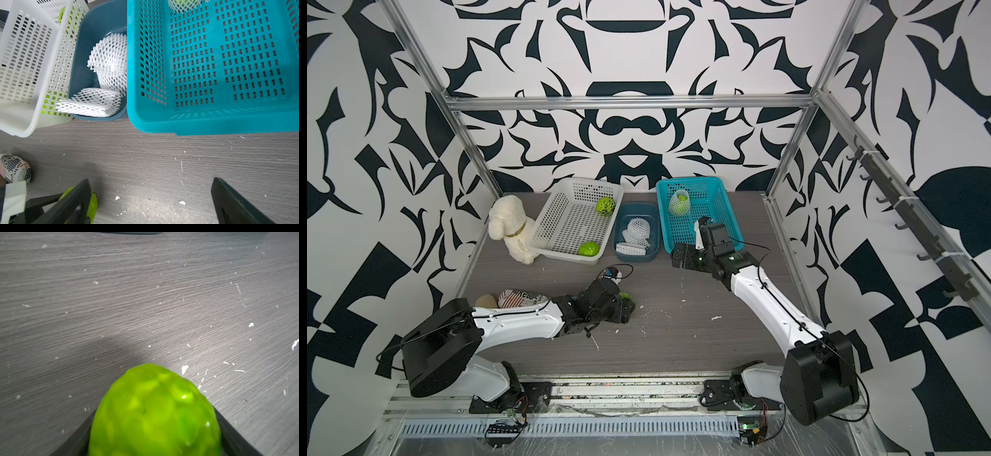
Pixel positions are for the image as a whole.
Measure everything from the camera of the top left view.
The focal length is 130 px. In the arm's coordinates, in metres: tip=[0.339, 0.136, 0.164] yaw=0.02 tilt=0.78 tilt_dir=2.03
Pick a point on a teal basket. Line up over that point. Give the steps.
Teal basket: at (234, 123)
Spot straight below the gripper: (187, 160)
Gap right in the picture: about 0.064 m
Gap up in the picture: about 0.046 m
Picture right, in the arm's axes = (cos(yaw), sin(yaw)) = (cos(0.02), sin(0.02)) = (1.000, 0.020)
Picture up, in the arm's axes = (-sin(yaw), cos(yaw)) = (-0.020, 1.000)
Move = gap right * picture right + gap up * picture up = 0.064 * (1.000, 0.020) + 0.046 * (-0.020, 1.000) = (0.063, 0.047) m
Goal = tip + move = (0.339, 0.136) + (0.063, 0.047) = (0.402, 0.183) m
Distance to move = sqrt(0.063^2 + 0.047^2) = 0.079 m
Lined up to begin with (within 0.02 m)? 0.079 >= 0.02, so no
